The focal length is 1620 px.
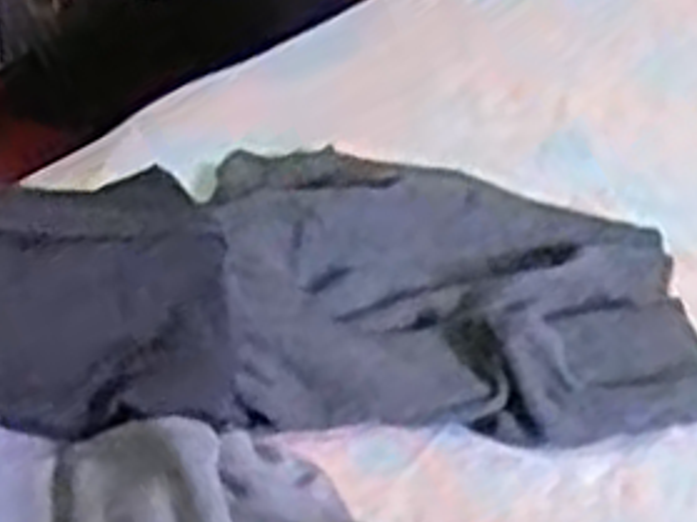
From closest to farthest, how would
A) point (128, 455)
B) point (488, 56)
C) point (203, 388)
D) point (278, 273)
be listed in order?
point (128, 455), point (203, 388), point (278, 273), point (488, 56)

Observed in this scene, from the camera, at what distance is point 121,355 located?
101.3cm

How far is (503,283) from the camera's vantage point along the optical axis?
1.15 m

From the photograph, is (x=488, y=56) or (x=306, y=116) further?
(x=488, y=56)

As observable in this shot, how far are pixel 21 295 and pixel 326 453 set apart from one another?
0.22m

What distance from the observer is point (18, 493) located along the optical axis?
3.031ft

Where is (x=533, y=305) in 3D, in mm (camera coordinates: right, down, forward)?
(126, 30, 1120)

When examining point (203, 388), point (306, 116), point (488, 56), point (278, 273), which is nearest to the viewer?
point (203, 388)

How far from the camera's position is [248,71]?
5.381 ft

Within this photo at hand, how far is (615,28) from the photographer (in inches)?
69.00

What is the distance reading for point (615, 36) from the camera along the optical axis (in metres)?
1.73

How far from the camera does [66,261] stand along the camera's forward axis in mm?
1036

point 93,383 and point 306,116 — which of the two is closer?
point 93,383

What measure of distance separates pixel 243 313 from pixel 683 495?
31.8 centimetres

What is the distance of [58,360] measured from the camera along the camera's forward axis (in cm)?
98.5

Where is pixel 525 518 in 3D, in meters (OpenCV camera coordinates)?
(0.107, 0.156, 1.001)

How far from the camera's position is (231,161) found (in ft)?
4.67

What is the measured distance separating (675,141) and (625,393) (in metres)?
0.50

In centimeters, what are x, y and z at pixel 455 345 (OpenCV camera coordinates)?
(7.1, 5.6, 108.7)

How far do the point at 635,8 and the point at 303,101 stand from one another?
0.48 meters

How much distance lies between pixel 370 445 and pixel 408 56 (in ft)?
2.24

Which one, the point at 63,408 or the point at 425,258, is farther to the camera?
the point at 425,258

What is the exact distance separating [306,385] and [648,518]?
0.774ft
